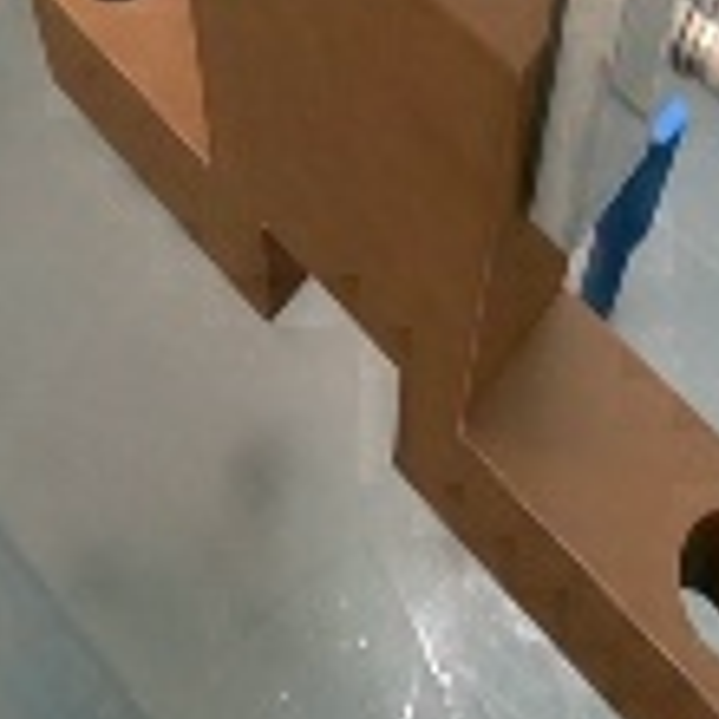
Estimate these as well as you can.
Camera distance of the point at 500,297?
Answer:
14.7 cm
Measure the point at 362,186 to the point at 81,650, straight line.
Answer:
26.8 cm
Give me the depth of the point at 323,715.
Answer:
37.5 cm
